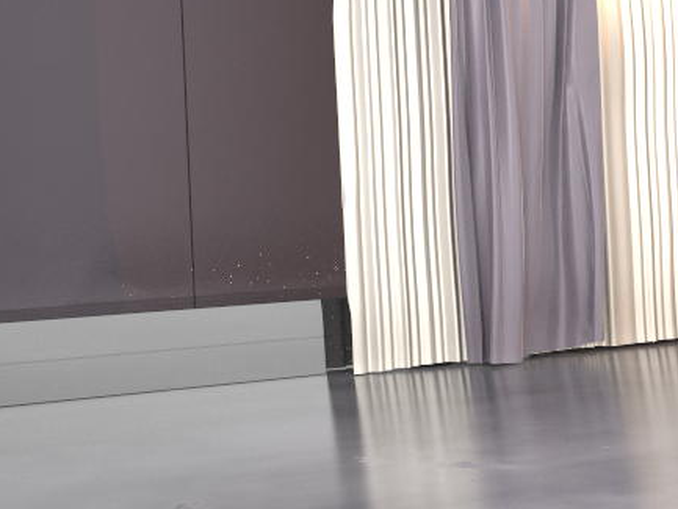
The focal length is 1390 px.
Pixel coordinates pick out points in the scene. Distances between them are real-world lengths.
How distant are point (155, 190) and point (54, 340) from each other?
1.35 m

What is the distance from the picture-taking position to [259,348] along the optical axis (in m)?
5.49

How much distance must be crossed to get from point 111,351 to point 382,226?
1.15 m

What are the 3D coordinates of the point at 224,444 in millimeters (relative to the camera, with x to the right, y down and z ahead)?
(-311, 519, 3881)

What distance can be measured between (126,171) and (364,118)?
1.34 m

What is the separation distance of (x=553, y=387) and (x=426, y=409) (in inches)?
23.2

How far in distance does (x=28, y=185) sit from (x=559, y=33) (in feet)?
7.86

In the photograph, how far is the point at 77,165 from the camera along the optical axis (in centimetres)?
623

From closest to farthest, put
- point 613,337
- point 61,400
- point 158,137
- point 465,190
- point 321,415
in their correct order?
point 321,415, point 61,400, point 465,190, point 613,337, point 158,137

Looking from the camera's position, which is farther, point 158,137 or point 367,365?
point 158,137

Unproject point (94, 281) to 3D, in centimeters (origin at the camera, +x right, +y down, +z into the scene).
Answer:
(-108, 11, 625)

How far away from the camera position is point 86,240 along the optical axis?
624 cm

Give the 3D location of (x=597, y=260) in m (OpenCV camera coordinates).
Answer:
(1.07, 0.03, 5.72)

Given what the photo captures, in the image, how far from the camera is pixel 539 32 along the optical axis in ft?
18.5

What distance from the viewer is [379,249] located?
552 centimetres

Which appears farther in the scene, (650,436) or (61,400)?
(61,400)

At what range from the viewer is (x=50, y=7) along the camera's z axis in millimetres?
6178

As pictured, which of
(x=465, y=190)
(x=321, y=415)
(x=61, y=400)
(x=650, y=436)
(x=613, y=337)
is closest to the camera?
(x=650, y=436)

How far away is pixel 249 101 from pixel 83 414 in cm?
223

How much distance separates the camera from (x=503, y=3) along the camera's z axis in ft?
18.2

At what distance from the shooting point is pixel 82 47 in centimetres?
623

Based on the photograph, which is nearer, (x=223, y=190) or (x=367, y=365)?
(x=367, y=365)

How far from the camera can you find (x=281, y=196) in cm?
660
